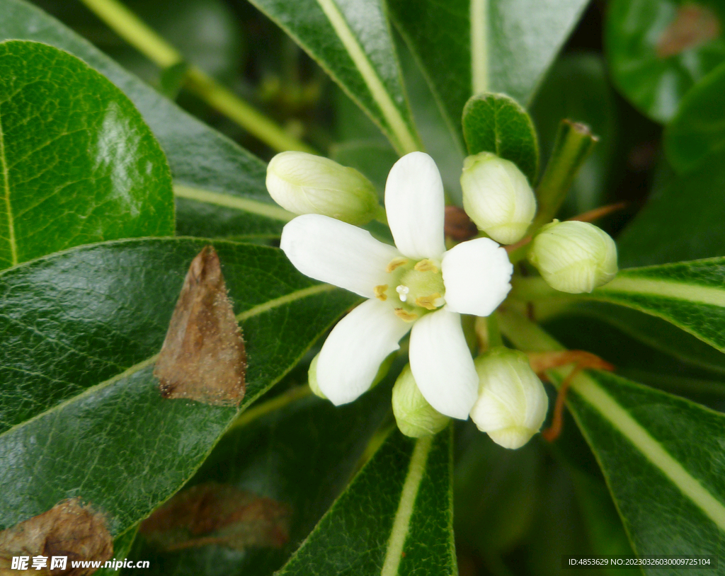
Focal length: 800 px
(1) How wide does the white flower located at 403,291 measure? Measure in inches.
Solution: 0.9 inches
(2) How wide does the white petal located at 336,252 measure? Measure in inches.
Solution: 0.2 inches
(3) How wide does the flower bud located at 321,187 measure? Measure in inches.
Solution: 0.2 inches
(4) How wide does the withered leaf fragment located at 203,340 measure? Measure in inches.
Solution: 0.3 inches
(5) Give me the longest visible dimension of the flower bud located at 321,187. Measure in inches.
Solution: 0.5 inches
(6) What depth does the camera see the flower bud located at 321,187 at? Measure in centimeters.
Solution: 7.7 centimeters
